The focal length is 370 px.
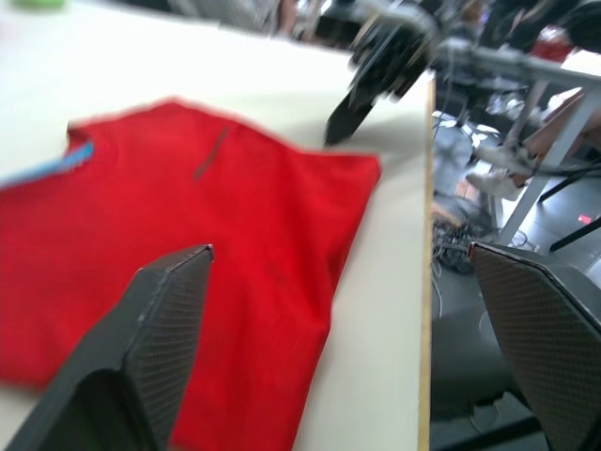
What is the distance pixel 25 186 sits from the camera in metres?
0.25

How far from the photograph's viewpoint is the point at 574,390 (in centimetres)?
6.3

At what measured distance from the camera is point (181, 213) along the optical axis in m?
0.24

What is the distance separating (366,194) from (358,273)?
0.277 feet

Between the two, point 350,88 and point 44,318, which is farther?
point 350,88

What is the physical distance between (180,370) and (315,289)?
13.2 centimetres

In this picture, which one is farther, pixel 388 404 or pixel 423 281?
pixel 423 281

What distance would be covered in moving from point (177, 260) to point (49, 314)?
0.416ft

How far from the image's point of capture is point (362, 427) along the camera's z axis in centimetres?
15.3

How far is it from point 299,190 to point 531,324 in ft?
0.71

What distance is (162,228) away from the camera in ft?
0.74

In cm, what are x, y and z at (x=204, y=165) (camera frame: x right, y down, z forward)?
(-7.5, -4.6, 29.0)

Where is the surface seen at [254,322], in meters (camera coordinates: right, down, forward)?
(-0.022, 0.047, 0.177)

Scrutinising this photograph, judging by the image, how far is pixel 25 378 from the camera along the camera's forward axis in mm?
148

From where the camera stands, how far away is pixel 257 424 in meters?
0.14

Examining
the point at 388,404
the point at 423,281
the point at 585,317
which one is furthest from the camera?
the point at 423,281

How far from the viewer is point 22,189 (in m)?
0.24

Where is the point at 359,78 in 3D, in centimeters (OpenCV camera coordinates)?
(5.2, -13.0, 32.7)

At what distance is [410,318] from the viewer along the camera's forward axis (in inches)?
8.04

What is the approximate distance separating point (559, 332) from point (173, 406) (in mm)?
72

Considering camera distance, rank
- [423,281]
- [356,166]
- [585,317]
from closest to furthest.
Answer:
[585,317] → [423,281] → [356,166]

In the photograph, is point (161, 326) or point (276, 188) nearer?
point (161, 326)

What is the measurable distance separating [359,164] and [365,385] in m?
0.20
